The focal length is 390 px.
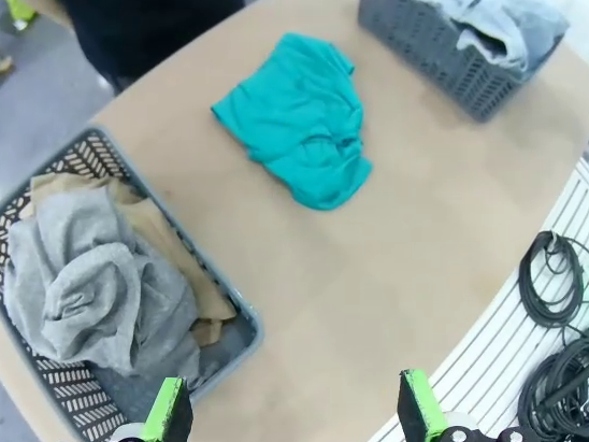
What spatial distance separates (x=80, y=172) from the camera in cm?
42.0

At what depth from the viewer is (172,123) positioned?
53.1 centimetres

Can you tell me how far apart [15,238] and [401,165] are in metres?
0.478

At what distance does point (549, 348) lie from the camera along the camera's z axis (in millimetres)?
603

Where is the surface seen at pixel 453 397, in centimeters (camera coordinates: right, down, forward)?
(27.0, 29.3, 57.4)

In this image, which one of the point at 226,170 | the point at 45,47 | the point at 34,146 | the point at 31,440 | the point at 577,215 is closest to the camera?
the point at 226,170

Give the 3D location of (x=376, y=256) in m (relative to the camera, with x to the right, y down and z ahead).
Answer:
(0.105, 0.045, 0.491)

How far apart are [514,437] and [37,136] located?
1.898m

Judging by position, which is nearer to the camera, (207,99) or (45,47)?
(207,99)

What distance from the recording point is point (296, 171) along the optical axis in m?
0.496

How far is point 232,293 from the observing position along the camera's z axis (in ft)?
1.135

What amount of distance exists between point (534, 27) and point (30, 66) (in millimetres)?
2114

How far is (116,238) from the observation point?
30.9cm

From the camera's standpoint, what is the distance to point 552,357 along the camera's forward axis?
0.583 metres

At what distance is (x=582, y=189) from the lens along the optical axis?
700mm

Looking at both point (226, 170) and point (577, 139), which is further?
point (577, 139)

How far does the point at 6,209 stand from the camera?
0.360 meters

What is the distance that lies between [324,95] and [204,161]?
187mm

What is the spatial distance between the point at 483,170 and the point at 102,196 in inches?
19.86

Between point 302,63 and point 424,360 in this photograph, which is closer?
point 424,360

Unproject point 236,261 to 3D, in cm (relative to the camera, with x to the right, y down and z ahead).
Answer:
(-7.1, 5.1, 48.0)

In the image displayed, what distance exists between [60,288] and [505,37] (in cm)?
52.8

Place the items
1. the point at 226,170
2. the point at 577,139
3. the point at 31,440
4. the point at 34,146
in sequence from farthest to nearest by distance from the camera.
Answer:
1. the point at 34,146
2. the point at 31,440
3. the point at 577,139
4. the point at 226,170
